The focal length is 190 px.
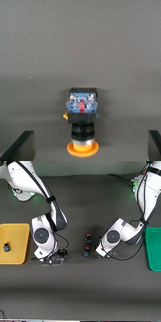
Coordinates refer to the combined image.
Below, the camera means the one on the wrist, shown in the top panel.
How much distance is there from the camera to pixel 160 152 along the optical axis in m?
0.115

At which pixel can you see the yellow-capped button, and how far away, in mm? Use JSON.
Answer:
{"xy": [82, 118], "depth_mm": 230}

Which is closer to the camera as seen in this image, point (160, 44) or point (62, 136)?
point (160, 44)

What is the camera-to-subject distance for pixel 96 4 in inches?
9.03

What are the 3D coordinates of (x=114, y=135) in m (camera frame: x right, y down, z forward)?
(0.046, 0.073, 0.261)

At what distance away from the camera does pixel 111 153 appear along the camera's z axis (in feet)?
0.877

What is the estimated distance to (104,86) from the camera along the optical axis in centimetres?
24.9

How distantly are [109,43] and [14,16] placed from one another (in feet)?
0.400

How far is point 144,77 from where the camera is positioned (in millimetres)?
241

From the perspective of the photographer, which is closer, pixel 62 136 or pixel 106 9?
pixel 106 9

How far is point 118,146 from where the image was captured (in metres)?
0.264

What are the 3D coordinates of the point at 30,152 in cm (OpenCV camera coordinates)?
(-3.6, 5.3, 14.9)

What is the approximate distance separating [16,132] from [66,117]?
0.265 feet

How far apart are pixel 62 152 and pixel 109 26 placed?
0.179 m

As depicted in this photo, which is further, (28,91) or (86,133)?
(28,91)

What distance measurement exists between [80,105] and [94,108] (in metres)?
0.017

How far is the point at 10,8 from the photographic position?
0.793 ft

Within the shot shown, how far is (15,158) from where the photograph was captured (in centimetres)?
12.6
